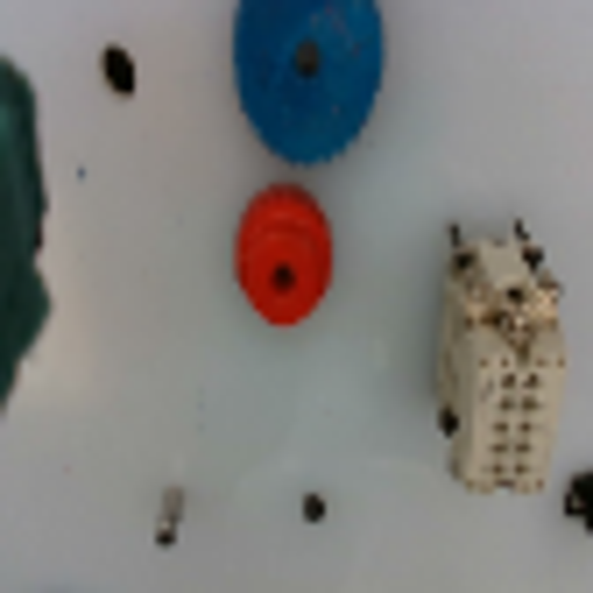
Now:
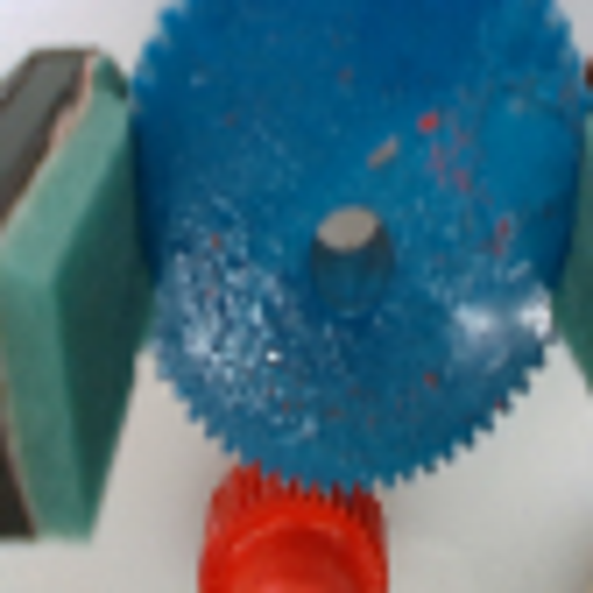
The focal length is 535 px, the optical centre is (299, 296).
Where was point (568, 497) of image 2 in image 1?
out of view
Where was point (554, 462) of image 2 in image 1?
out of view
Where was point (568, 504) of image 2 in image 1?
out of view
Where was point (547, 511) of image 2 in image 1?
out of view
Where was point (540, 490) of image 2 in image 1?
out of view
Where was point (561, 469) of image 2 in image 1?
out of view
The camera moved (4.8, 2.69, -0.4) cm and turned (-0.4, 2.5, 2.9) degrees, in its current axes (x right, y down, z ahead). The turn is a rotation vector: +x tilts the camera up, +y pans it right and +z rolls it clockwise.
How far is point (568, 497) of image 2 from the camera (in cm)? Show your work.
Same point in image 1: out of view, so can't triangulate
Depth by eye ≈ 40.2 cm
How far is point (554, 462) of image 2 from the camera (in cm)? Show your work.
Same point in image 1: out of view, so can't triangulate
Depth by eye ≈ 38.6 cm
